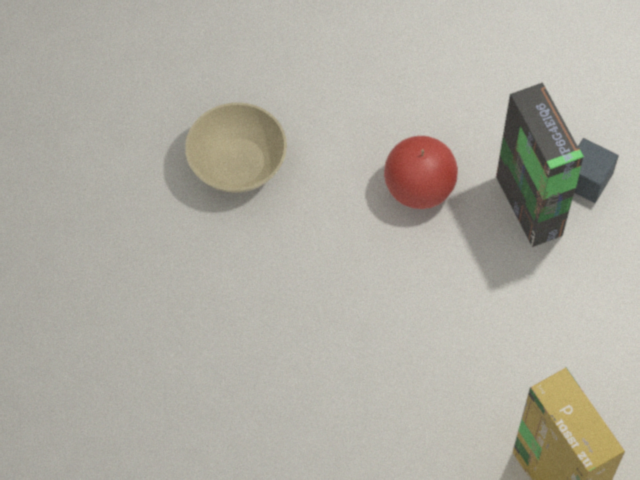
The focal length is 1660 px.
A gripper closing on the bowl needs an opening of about 0.10 metres.
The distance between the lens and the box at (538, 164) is 1.66 metres.
